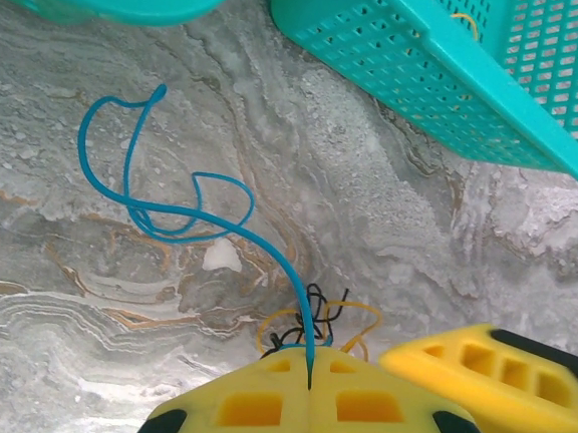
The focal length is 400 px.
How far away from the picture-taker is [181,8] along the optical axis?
0.308ft

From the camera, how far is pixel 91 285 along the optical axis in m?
0.18

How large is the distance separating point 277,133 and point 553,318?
349 millimetres

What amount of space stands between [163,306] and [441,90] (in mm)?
178

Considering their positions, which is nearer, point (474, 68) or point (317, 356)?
point (317, 356)

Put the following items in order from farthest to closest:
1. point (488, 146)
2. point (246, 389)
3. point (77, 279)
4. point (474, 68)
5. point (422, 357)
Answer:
1. point (488, 146)
2. point (77, 279)
3. point (474, 68)
4. point (422, 357)
5. point (246, 389)

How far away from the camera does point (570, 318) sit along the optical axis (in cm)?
40.0

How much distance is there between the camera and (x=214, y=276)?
0.20 meters

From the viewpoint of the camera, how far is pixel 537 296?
367 millimetres

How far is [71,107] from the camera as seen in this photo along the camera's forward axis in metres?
0.17

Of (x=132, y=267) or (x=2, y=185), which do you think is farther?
(x=132, y=267)

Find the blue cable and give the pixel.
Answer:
(178, 217)

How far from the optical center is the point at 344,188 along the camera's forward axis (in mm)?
251

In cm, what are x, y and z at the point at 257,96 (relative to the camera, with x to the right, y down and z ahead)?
(-1.7, -6.7, 22.1)

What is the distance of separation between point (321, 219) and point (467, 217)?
5.68 inches

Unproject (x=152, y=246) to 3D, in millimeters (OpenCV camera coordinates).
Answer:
(-65, 14, 190)

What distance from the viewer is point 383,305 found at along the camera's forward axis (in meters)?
0.27

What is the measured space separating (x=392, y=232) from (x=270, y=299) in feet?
0.34
